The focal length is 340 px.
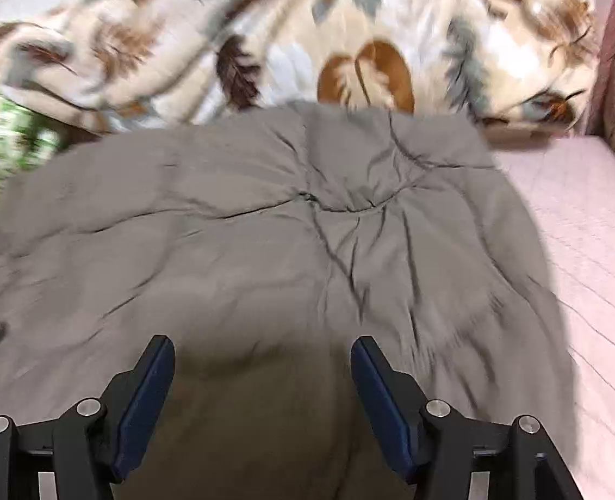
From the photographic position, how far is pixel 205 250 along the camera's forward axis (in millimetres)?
161

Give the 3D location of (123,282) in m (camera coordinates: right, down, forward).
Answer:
(-0.092, 0.016, 0.149)

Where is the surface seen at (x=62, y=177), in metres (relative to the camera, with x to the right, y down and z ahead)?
(-0.192, -0.060, 0.210)

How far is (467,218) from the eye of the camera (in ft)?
0.53

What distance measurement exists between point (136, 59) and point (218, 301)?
395mm

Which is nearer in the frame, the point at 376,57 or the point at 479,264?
the point at 479,264

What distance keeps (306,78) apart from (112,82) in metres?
0.25

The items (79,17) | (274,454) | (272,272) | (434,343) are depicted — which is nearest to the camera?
(274,454)

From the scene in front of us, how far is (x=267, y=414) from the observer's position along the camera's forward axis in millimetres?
113

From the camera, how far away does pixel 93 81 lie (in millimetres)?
325

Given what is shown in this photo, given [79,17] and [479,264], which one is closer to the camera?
[479,264]

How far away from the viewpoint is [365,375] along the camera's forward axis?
10.0 cm

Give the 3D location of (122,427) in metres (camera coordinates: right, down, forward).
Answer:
(-0.043, 0.043, 0.062)

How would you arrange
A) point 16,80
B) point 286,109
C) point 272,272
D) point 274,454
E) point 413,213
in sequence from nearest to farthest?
point 274,454 → point 272,272 → point 413,213 → point 286,109 → point 16,80

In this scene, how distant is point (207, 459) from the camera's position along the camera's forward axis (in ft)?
0.33

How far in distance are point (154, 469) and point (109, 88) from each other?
425 mm

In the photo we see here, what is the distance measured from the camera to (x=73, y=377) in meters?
0.12

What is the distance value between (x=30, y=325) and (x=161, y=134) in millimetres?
161

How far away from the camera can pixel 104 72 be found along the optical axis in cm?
32.8

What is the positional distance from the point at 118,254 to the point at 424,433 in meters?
0.17

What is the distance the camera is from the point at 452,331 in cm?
13.0

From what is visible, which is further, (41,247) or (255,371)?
(41,247)

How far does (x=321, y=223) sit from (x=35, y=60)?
465 mm
